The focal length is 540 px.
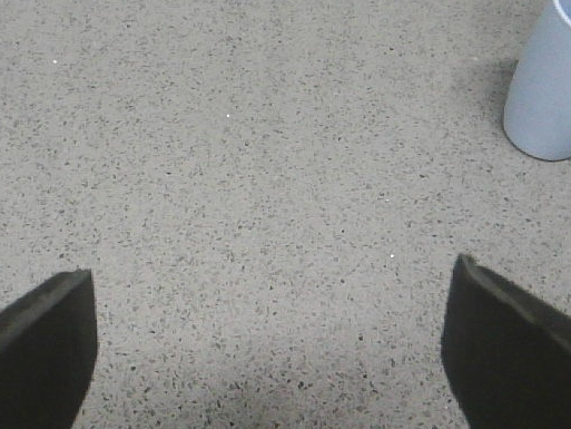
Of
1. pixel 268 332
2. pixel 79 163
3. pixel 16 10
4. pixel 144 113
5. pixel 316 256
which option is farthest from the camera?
pixel 16 10

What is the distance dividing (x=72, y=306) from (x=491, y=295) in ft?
0.236

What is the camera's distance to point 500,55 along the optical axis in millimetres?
418

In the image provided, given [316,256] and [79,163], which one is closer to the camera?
[316,256]

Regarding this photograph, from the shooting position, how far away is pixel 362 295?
1.025ft

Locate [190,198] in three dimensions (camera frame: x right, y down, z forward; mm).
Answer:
(-59, -10, 336)

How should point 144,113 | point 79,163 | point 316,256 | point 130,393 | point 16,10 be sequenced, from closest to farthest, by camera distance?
point 130,393, point 316,256, point 79,163, point 144,113, point 16,10

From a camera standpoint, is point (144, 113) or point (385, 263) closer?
point (385, 263)

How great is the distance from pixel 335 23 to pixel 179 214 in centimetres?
20.6

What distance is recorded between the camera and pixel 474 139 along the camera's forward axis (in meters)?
0.375

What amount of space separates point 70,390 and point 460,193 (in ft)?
0.979

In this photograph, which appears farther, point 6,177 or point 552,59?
point 6,177

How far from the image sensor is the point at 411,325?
30.6cm

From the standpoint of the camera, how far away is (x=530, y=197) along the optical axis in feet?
1.159

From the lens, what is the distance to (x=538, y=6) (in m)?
0.450

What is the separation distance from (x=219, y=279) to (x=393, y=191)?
0.124m

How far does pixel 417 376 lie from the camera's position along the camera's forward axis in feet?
0.960

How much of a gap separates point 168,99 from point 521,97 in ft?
0.759

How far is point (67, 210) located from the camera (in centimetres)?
32.7

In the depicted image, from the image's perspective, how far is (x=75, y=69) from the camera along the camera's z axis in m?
0.384

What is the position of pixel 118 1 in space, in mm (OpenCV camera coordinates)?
(-133, -169, 423)

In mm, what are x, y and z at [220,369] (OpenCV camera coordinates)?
(-33, 79, 287)

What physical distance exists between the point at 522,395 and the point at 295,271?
233mm
